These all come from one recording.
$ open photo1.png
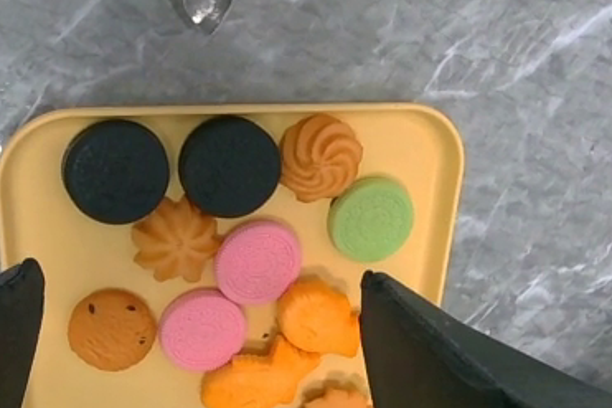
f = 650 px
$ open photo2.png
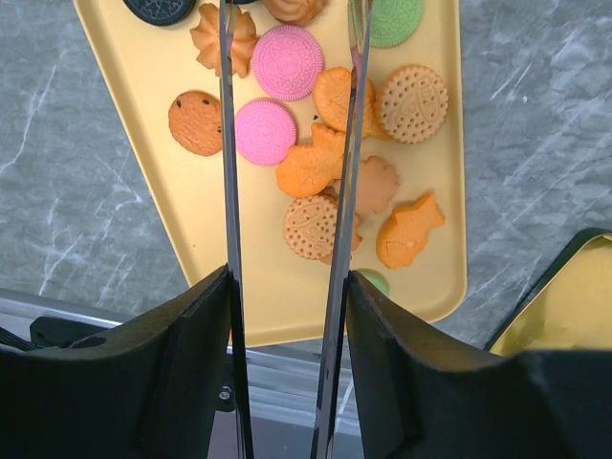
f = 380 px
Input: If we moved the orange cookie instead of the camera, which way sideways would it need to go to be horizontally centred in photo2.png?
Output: Left
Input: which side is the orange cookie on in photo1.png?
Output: Left
